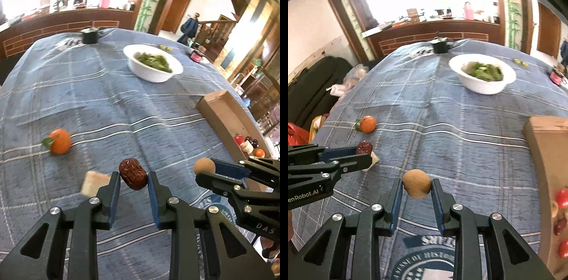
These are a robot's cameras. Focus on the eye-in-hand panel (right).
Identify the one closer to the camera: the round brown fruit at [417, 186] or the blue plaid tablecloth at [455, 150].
round brown fruit
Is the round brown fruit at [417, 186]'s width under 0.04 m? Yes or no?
Yes
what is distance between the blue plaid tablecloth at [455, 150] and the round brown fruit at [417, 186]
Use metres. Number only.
0.11
